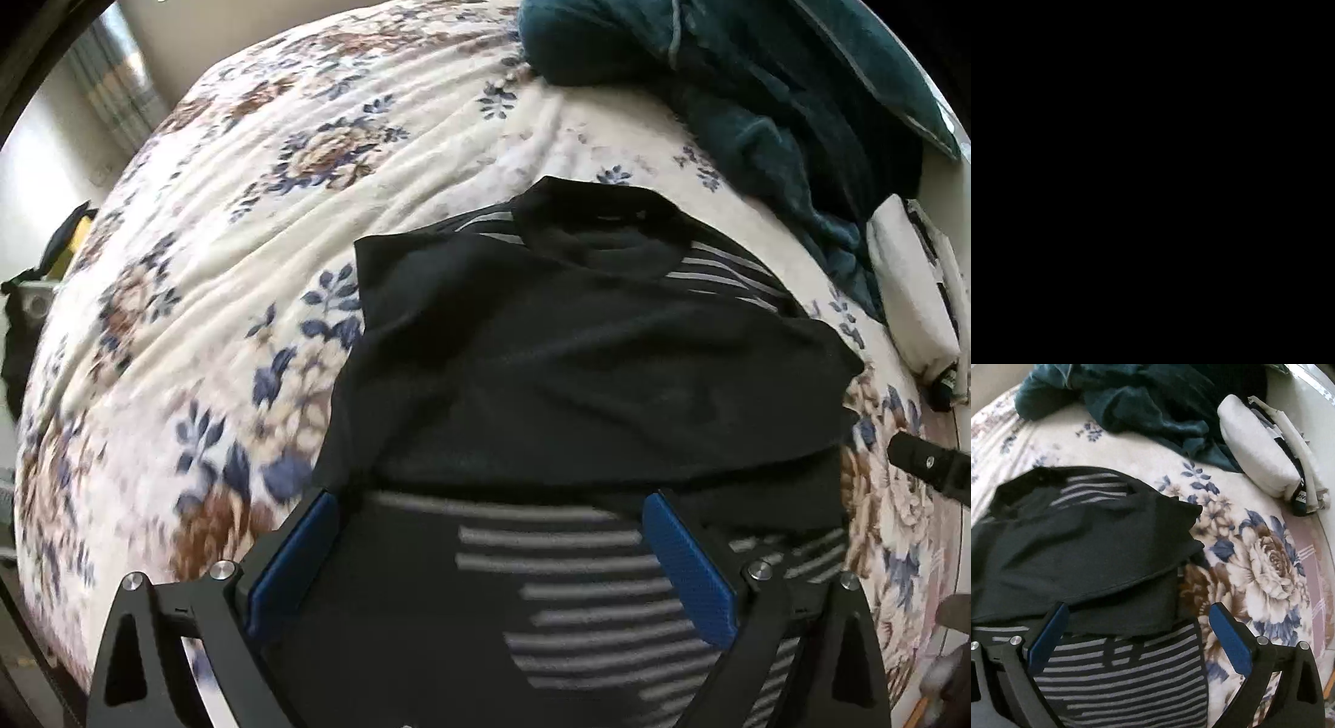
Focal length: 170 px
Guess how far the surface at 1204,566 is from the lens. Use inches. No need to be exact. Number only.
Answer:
10
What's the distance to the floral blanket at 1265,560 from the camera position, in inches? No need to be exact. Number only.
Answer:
11
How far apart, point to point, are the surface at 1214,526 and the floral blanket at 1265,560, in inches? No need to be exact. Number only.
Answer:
5
